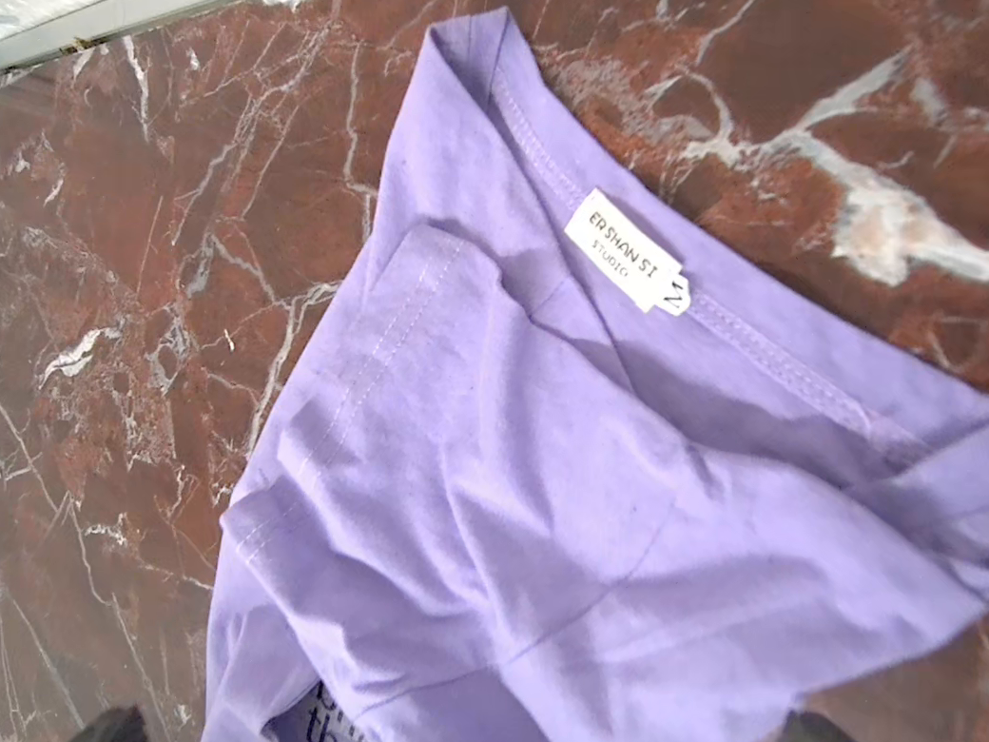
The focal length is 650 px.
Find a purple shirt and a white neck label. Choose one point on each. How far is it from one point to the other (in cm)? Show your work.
Purple shirt: pixel (587, 523), depth: about 21.4 cm
White neck label: pixel (638, 265), depth: about 20.0 cm
Difference across the image: about 7.9 cm
Depth difference = 21.4 - 20.0 = 1.4 cm
Straight-line distance = sqrt(difference across the image^2 + depth difference^2) = sqrt(7.9^2 + 1.4^2) = 8.0 cm
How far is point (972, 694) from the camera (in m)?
0.159
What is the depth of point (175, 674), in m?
0.370
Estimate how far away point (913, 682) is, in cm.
16.6
